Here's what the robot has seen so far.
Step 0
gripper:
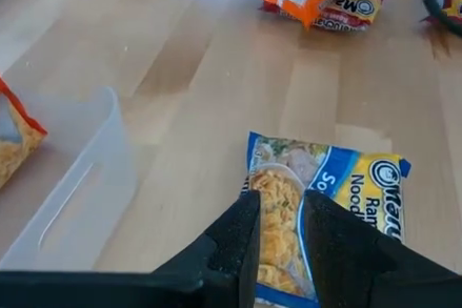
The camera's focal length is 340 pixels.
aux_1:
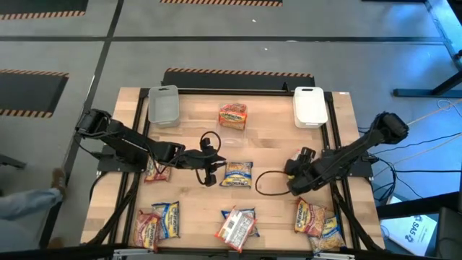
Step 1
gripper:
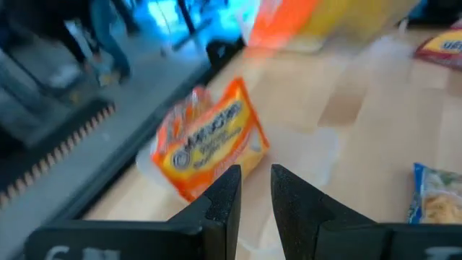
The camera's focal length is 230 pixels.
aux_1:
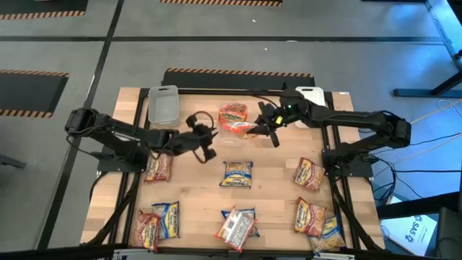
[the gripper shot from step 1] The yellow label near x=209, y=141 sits 147 mm from the gripper's fingertips.
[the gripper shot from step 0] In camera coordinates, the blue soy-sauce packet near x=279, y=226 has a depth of 208 mm.
